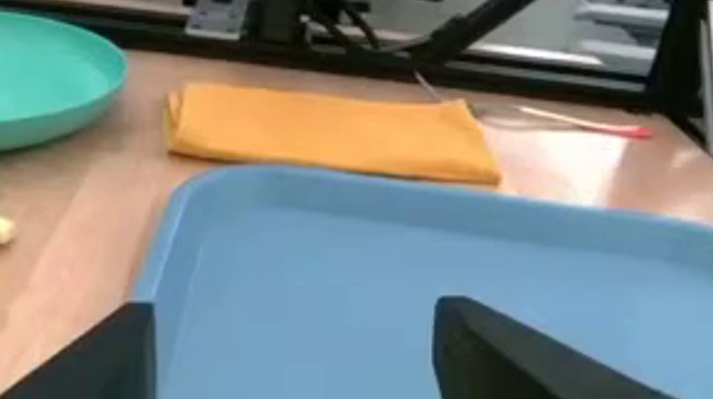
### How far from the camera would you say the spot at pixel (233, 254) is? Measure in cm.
Depth: 42.1 centimeters.

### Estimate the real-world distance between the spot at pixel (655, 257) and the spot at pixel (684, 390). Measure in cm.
They're about 12.2 centimeters apart.

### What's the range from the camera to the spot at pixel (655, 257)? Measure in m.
0.497 meters, roughly.

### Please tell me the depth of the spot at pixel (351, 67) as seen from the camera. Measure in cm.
Around 73.1 centimeters.

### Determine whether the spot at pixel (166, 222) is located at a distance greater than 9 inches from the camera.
Yep

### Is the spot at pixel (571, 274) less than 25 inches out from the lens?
Yep

